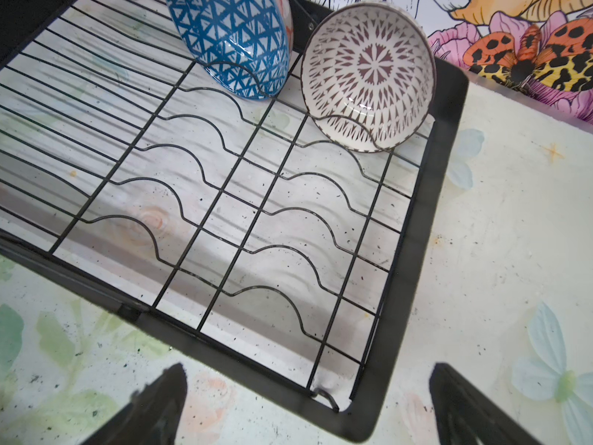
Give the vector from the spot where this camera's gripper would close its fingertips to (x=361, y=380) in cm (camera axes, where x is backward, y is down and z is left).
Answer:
(-8.1, 5.2, -4.3)

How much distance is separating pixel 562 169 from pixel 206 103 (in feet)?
1.332

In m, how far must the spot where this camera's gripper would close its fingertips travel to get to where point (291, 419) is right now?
0.133

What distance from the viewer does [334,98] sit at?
0.259 m

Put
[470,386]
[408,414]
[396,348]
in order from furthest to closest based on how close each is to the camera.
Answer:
1. [408,414]
2. [396,348]
3. [470,386]

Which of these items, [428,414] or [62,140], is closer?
[428,414]

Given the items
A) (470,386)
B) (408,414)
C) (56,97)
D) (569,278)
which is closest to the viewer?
(470,386)

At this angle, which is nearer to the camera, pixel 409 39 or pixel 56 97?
pixel 409 39

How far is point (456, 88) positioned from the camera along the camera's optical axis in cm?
22.7

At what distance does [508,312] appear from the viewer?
0.729ft

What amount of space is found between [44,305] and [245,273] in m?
0.161

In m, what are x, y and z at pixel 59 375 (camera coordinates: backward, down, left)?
(-0.194, 0.109, 0.180)

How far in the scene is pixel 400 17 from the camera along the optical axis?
0.179 m

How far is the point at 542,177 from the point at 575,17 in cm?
15.6

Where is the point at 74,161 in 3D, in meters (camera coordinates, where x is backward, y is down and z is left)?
(-0.242, -0.052, 0.202)

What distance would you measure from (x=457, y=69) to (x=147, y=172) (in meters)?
0.294

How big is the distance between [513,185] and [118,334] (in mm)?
410

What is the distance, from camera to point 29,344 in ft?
0.658

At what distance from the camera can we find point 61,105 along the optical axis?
0.261 meters

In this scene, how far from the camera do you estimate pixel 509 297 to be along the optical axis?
0.743 ft

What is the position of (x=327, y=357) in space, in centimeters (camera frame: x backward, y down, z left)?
(-20.2, 10.6, -2.7)

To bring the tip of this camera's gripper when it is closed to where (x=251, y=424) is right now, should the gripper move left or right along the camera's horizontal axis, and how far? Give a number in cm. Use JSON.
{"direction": "left", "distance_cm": 3.8}

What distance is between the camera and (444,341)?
0.211 meters

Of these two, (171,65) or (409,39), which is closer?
(409,39)

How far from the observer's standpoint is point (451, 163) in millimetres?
273

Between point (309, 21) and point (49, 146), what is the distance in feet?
0.870

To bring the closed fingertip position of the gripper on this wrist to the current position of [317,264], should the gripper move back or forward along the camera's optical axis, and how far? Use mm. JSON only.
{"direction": "forward", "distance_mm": 130}
